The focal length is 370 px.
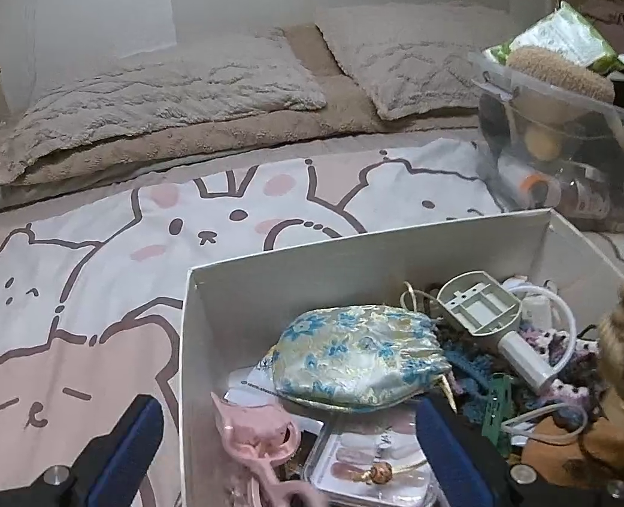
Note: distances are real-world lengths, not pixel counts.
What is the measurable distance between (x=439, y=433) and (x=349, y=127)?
0.685m

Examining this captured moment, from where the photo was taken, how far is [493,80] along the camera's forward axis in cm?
43.8

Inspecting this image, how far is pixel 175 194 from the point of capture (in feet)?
1.720

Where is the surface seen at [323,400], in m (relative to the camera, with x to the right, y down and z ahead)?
(0.007, 0.080, 0.190)

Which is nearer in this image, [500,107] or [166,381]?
[166,381]

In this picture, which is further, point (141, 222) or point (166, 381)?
point (141, 222)

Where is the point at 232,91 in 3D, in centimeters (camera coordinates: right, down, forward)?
(-14.8, -31.9, 65.8)

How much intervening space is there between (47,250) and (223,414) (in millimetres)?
430

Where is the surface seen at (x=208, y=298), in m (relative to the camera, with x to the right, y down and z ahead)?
(-0.072, 0.030, 0.247)

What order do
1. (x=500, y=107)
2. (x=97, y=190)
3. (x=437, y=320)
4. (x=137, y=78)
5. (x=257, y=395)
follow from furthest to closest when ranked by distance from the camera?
(x=137, y=78), (x=97, y=190), (x=500, y=107), (x=437, y=320), (x=257, y=395)

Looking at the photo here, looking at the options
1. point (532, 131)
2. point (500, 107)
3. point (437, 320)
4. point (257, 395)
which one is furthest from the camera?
point (500, 107)

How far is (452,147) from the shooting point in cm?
61.5

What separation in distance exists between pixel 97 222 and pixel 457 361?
20.11 inches

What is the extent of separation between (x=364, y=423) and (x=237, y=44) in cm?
88.0

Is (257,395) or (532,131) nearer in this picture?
(257,395)

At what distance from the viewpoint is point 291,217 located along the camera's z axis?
472 millimetres

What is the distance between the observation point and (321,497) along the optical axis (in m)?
0.158

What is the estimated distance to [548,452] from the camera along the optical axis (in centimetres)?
15.2

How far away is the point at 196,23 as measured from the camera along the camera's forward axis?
0.862 meters

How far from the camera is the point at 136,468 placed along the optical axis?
79 millimetres

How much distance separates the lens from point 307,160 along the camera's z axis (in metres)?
0.578

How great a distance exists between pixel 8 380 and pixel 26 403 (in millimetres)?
46

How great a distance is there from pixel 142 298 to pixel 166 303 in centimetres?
3.2
